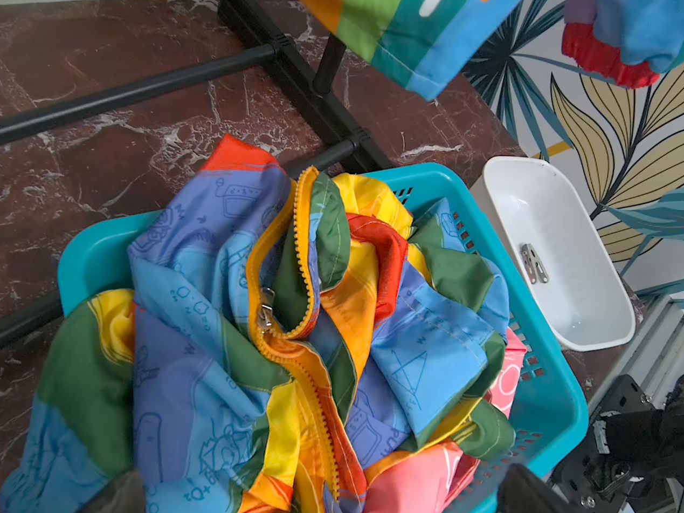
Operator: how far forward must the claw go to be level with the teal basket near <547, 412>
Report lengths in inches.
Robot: 6.8 inches
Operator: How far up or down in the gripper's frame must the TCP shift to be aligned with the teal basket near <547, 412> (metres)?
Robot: 0.158 metres down
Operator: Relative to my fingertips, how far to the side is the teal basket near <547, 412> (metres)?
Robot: 0.199 metres right
